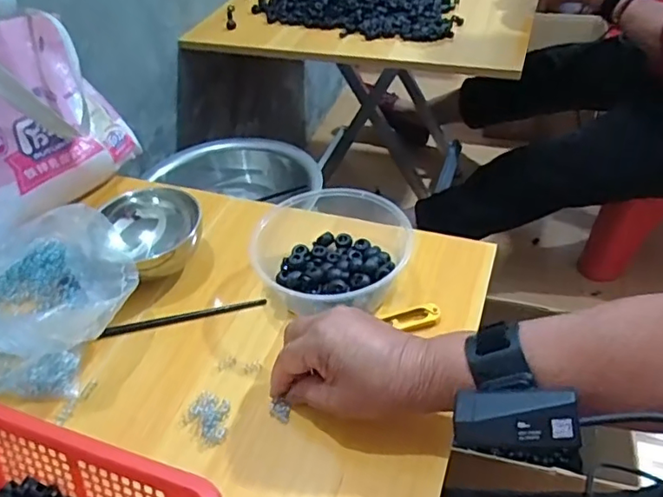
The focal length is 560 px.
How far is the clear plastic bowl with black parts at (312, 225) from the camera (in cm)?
52.9
